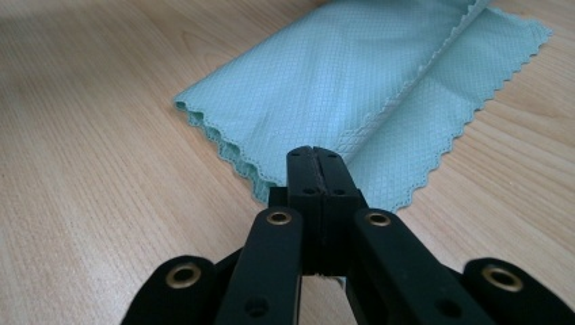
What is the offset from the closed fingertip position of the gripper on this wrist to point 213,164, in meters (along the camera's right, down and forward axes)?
(-0.044, -0.005, 0.028)

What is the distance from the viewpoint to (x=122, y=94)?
6.53 inches

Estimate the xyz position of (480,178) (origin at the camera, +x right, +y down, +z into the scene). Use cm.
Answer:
(9.3, 0.8, 14.0)

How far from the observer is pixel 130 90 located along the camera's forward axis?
0.17 meters

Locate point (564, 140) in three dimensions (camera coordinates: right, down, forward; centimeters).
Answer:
(14.8, -1.2, 15.6)

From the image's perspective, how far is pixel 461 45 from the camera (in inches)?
8.02

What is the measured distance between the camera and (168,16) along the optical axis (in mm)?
214

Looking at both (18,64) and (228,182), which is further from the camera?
(18,64)

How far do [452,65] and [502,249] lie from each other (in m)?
0.12

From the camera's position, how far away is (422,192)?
134mm

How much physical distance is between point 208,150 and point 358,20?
0.14 metres

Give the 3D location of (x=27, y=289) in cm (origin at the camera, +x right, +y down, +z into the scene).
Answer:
(-9.4, 4.6, 10.7)

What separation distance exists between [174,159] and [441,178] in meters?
0.13

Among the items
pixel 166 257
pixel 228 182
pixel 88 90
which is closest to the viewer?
pixel 166 257

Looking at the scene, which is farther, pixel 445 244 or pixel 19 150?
pixel 19 150

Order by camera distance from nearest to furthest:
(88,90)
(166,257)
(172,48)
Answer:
(166,257) < (88,90) < (172,48)

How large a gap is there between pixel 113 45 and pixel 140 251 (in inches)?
5.77

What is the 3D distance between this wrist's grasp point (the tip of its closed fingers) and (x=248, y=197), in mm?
32

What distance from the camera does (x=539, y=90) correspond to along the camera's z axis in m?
0.18

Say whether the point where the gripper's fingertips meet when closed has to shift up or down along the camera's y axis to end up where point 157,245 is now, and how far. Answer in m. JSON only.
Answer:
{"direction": "down", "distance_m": 0.027}

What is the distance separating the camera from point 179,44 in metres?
0.20

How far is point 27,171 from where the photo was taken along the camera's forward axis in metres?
0.14

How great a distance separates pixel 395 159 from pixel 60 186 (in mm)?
156

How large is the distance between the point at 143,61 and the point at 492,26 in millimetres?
249

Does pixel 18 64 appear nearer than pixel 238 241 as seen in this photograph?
No

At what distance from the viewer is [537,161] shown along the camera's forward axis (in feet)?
0.48

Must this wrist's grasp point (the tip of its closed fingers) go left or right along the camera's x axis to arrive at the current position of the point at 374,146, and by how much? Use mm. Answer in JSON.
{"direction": "right", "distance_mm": 34}
